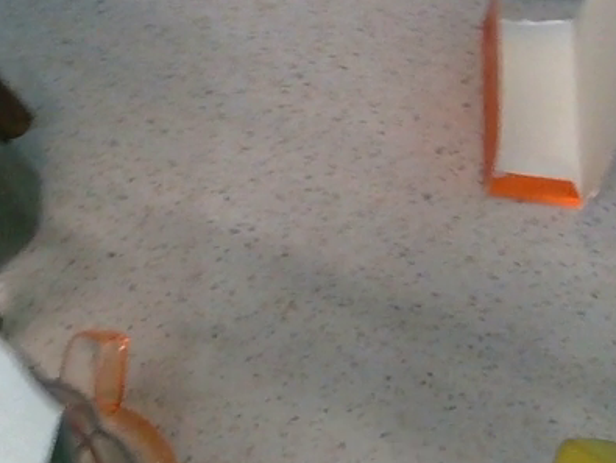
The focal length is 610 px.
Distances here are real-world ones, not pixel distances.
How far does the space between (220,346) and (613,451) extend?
0.247 meters

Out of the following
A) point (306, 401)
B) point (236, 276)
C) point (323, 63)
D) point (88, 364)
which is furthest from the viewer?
point (323, 63)

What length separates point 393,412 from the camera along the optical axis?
30.7 centimetres

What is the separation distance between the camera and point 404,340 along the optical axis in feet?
1.054

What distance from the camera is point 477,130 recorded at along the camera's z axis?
375 millimetres

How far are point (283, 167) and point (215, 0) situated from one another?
139mm

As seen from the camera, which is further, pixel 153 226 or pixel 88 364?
pixel 153 226

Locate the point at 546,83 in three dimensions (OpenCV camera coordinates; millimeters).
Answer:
(142, -89, 386)

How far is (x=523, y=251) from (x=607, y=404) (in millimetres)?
85

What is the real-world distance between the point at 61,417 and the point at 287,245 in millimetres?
217

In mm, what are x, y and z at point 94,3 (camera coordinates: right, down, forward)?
(-148, -158, 412)

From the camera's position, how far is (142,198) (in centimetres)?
35.1

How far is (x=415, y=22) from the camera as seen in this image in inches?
16.03

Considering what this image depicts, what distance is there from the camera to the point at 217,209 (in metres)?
0.350

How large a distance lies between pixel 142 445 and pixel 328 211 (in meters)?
0.160

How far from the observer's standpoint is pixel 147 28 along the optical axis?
403 mm

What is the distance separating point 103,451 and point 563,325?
0.237 m

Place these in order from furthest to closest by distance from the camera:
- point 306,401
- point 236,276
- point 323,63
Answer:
1. point 323,63
2. point 236,276
3. point 306,401

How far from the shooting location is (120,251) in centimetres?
33.8

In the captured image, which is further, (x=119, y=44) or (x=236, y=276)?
(x=119, y=44)

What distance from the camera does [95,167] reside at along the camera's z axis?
0.359 metres

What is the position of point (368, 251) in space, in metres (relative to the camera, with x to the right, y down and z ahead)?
(0.032, 0.011, 0.341)

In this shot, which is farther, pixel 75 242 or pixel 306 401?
pixel 75 242
